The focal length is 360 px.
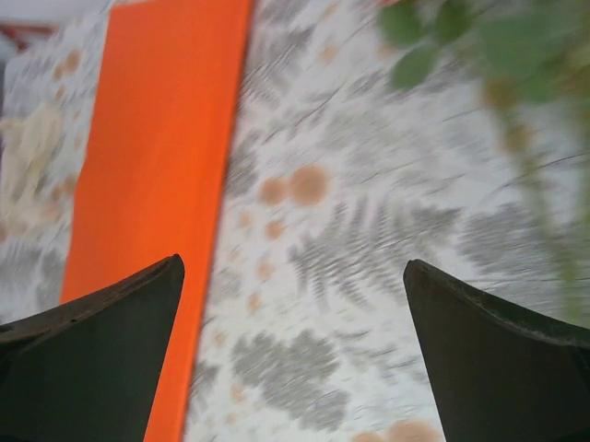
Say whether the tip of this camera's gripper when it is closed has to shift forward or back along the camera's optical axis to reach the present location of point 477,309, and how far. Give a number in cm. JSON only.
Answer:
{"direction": "back", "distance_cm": 5.8}

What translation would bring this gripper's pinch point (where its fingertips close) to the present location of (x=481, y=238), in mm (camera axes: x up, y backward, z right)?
(4, -126, 143)

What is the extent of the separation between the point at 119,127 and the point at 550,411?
0.548 m

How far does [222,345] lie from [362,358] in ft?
0.509

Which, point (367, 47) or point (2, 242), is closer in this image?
point (367, 47)

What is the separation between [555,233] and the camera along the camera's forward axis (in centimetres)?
25.3

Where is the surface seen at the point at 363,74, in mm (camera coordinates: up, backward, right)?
(134, -332, 61)

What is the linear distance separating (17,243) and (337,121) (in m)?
0.599

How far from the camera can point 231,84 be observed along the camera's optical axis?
404 mm

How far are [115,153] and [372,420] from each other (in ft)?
1.488

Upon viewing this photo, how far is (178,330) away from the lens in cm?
41.5

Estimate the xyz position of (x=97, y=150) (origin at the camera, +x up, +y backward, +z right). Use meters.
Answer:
(0.100, -0.520, -0.288)

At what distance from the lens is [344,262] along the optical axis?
1.072ft

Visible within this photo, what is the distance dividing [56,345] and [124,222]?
1.456ft

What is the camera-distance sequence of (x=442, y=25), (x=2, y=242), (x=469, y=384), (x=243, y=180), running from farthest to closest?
(x=2, y=242) > (x=243, y=180) > (x=442, y=25) > (x=469, y=384)

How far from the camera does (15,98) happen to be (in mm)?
657

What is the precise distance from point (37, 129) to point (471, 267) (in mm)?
672

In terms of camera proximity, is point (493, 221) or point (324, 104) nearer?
point (493, 221)

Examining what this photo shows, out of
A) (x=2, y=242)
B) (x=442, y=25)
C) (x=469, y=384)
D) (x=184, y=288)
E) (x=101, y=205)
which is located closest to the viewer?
(x=469, y=384)

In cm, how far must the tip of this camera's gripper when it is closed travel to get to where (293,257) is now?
20.4

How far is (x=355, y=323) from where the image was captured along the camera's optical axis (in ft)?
1.042

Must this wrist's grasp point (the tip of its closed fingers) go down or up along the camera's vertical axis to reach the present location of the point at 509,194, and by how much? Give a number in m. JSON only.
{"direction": "up", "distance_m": 0.038}

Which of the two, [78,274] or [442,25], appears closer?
[442,25]

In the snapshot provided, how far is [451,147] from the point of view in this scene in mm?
291

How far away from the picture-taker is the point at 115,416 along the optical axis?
96mm

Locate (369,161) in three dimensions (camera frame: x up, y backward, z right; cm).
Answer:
(5.2, -32.3, 6.4)

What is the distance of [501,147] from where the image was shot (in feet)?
0.895
